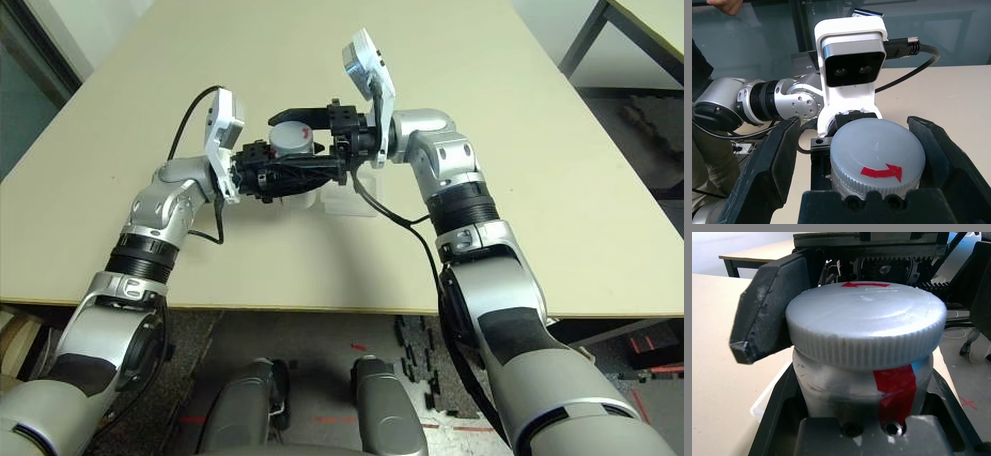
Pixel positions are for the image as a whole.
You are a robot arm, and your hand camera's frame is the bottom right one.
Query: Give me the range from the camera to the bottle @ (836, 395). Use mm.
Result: 69 mm
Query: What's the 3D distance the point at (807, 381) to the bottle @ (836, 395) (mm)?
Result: 13 mm
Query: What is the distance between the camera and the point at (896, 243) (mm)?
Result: 98 mm
